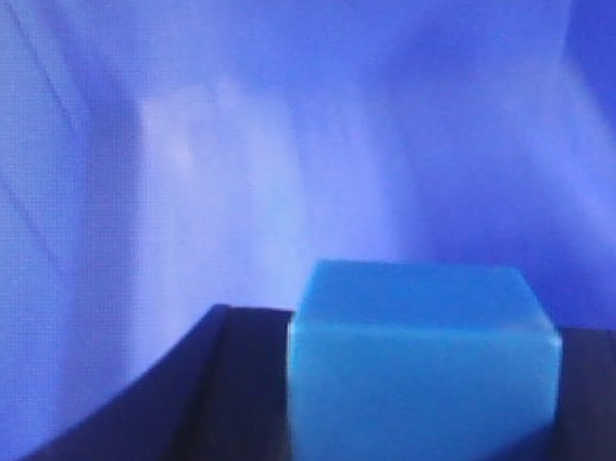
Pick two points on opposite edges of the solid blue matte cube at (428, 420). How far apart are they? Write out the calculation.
Physical size ~ 3.1 cm
Edges: (289, 415), (550, 425)
Apparent size = sqrt((550 - 289)**2 + (425 - 415)**2) = 261 px
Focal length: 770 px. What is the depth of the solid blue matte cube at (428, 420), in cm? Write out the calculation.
Distance from the camera = focal length * physical size / apparent size = 770 * 3.1 / 261 = 9.1 cm
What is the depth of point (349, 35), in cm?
46.2
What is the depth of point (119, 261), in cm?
39.3
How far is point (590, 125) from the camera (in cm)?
45.1
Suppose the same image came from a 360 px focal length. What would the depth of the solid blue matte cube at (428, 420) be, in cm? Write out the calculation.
Distance from the camera = focal length * physical size / apparent size = 360 * 3.1 / 261 = 4.3 cm
